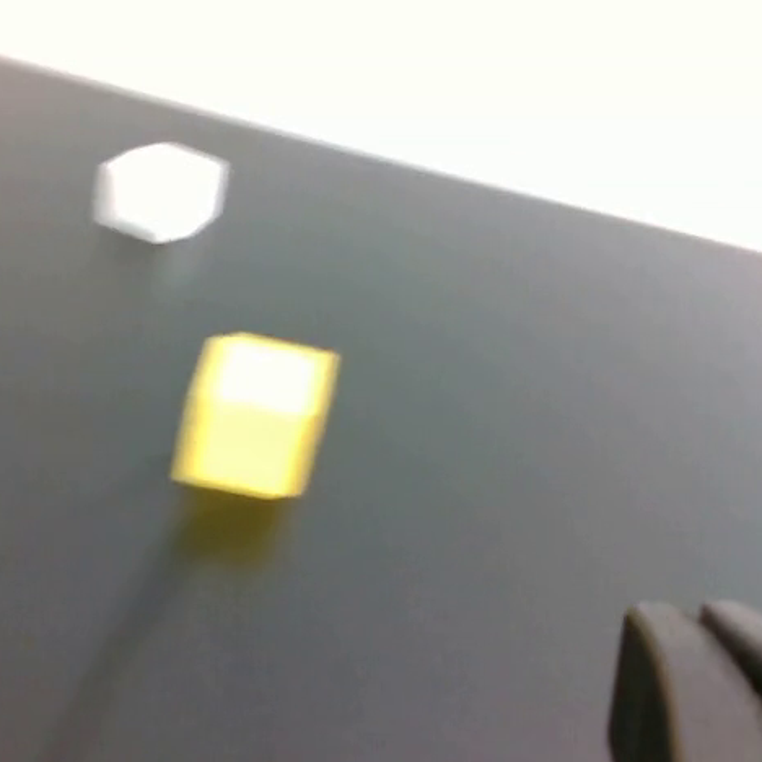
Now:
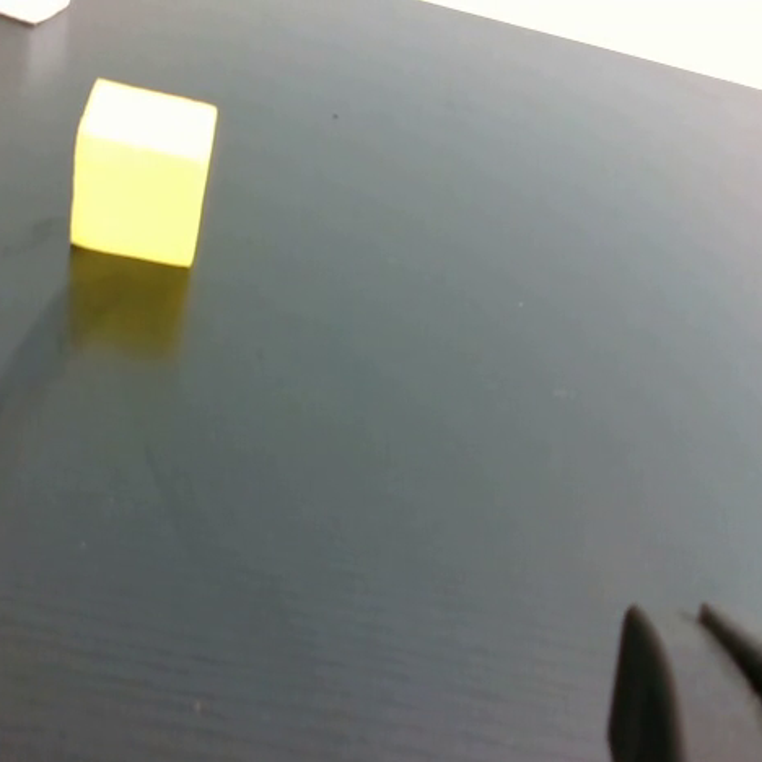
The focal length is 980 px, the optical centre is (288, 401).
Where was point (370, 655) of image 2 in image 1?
out of view
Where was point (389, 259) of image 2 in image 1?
[474, 485]
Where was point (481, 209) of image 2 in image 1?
[564, 427]
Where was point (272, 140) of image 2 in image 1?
[370, 357]
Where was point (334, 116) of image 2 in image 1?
[429, 328]
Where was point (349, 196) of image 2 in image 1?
[439, 415]
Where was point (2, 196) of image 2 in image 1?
[130, 426]
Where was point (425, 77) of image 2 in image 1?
[518, 280]
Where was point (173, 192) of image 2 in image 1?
[278, 439]
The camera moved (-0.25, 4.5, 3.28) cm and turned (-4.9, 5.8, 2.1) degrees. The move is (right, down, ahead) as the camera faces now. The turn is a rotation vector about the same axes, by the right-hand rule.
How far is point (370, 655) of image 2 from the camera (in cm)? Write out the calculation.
Match in image 1: out of view, so can't triangulate
Depth by eye ≈ 20.5 cm
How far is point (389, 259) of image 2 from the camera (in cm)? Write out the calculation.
Match in image 1: (474, 485)
Lens distortion: small
Without the rotation = (474, 485) rotated by (4.9, -5.8, -2.1) degrees = (374, 395)
Parallax in y = 395 - 259 = 136 px
Pixels from centre = 395 - 401 = -6 px
Depth = (focal length × move down - pixels from centre × move ahead) / parallax = (980 × 4.5 - (-6) × 3.28) / 136 = (4410 - (-19.68)) / 136 = 4429.68 / 136 = 32.6 cm
